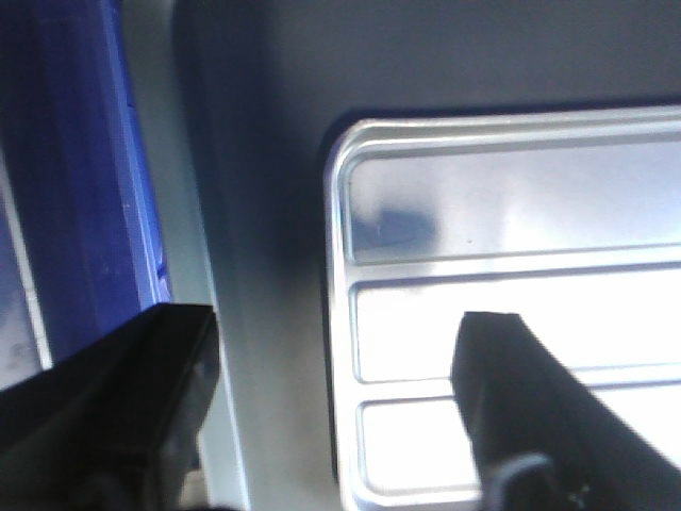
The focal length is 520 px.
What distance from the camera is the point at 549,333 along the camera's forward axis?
0.537ft

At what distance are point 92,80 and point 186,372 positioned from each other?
3.92 inches

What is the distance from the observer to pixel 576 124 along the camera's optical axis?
0.479 feet

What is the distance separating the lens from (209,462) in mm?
173

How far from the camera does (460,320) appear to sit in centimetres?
15.7

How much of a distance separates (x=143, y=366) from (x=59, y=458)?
23 mm

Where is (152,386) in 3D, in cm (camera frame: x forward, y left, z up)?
(8.5, 2.8, -2.5)

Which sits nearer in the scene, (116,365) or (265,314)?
(116,365)

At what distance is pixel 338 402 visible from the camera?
0.170m

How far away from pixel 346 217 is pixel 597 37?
0.082m

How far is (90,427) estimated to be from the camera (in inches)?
2.97

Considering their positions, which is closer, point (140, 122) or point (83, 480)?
point (83, 480)

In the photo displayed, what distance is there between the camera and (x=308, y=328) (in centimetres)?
16.6

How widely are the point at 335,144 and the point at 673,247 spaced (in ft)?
0.345

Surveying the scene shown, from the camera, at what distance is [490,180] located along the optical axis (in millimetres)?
151

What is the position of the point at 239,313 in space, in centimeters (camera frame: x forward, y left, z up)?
(16.4, 2.7, -2.6)

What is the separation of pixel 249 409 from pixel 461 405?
0.083m

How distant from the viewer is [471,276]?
15.9 centimetres

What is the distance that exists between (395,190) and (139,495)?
0.339 ft

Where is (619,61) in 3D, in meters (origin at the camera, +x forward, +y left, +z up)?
(0.142, -0.078, 0.046)
